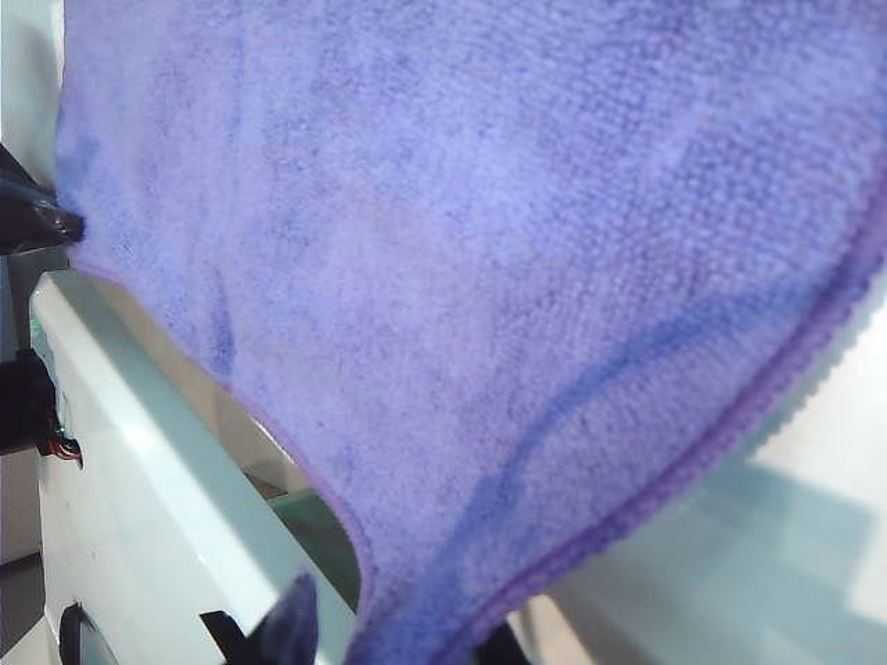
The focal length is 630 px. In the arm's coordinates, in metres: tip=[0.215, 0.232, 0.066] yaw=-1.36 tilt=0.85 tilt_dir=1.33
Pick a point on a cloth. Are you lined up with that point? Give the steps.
Cloth: pixel (459, 265)
Going straight down, the gripper lands at: (511, 515)
Offset right in the image ≈ -0.016 m
Offset up in the image ≈ 0.043 m
Image right, in the arm's axes = (cos(yaw), sin(yaw)) = (cos(-1.36), sin(-1.36)) = (0.209, -0.978)
Image up, in the arm's axes = (-sin(yaw), cos(yaw)) = (0.978, 0.209)
Move = offset right * image right + offset up * image up = -0.016 * (0.209, -0.978) + 0.043 * (0.978, 0.209) = (0.039, 0.025) m
Target = tip + move = (0.215, 0.232) + (0.039, 0.025) = (0.254, 0.257) m
Distance to move = sqrt(0.039^2 + 0.025^2) = 0.046 m
Lined up (within 0.02 m)? 0.046 >= 0.02, so no
